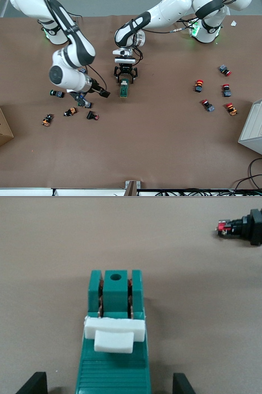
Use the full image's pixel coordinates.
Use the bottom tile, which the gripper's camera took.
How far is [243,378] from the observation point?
0.519 ft

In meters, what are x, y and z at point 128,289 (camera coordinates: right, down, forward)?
(-0.002, -0.005, 0.171)

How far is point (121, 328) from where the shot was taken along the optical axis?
0.13 m

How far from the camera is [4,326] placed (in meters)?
0.19

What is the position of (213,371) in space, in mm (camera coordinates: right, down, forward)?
(63, 57, 162)

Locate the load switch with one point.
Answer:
(114,349)

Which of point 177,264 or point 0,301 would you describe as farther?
point 177,264

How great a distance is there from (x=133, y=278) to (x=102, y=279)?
0.085ft

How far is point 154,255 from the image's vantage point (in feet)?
0.95

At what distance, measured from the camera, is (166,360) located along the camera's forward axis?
0.17 m

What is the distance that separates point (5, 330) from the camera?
0.19 m

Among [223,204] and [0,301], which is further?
[223,204]

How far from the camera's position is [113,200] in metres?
0.46

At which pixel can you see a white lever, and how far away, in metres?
(114,333), 0.131 metres

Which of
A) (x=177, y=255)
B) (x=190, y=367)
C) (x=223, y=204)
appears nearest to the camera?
(x=190, y=367)

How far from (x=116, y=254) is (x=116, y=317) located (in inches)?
6.00

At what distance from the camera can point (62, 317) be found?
20.3 cm

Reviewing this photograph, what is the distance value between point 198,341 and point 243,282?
0.11 m

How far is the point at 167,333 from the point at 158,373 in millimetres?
40
